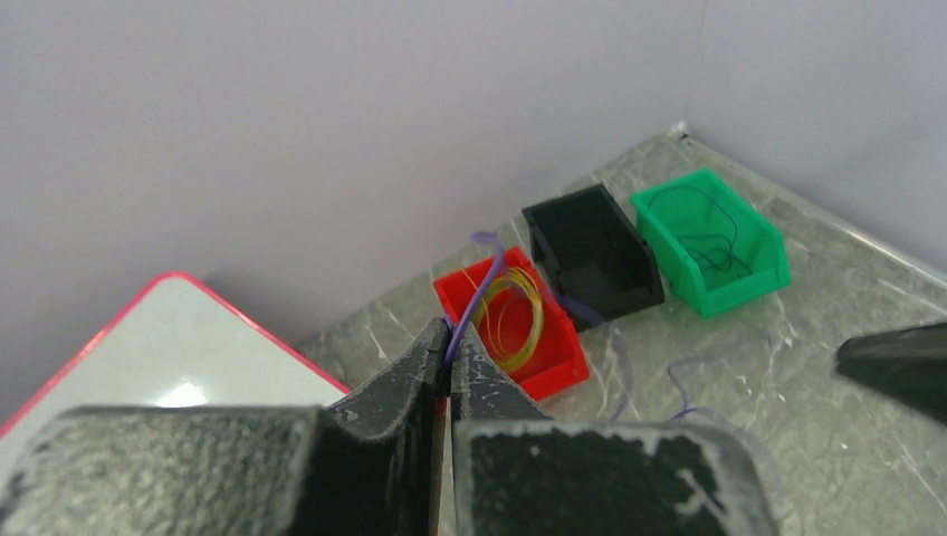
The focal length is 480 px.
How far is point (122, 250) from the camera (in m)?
0.482
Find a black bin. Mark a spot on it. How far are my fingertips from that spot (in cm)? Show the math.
Where the fingertips would meet: pixel (452, 327), depth: about 14.9 cm
Black bin: pixel (593, 254), depth: about 68.7 cm
Ahead = object depth - fingertip depth = 68.7 - 14.9 = 53.8 cm
Right of the fingertips: about 17.9 cm
Down from the fingertips: about -4.2 cm
Straight-line distance = sqrt(ahead^2 + right^2 + down^2) = sqrt(53.8^2 + 17.9^2 + (-4.2)^2) = 56.9 cm
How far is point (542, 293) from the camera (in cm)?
56.9
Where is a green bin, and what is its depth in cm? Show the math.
Position in the image: (715, 242)
Edge pixels: (686, 176), (739, 304)
Apparent size = sqrt((739 - 686)^2 + (304 - 176)^2) = 139 px
Real size: about 18.4 cm
Depth = focal length * real size / apparent size = 480 * 18.4 / 139 = 63.5 cm
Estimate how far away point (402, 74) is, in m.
0.529
